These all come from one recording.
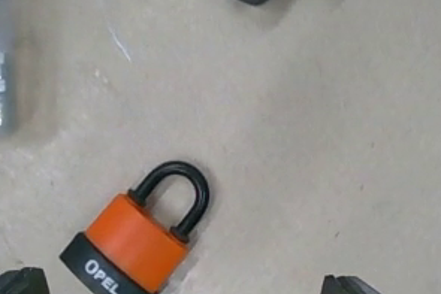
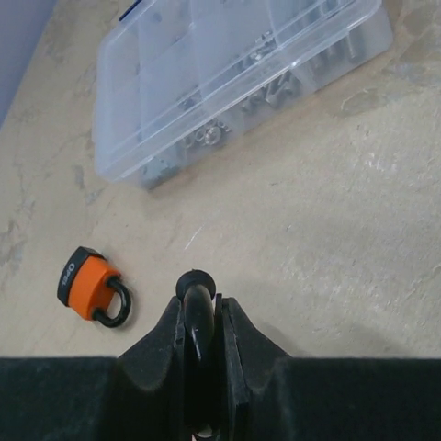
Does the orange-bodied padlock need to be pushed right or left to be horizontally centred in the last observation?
Right
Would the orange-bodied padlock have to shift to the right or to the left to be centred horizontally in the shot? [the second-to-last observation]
Right
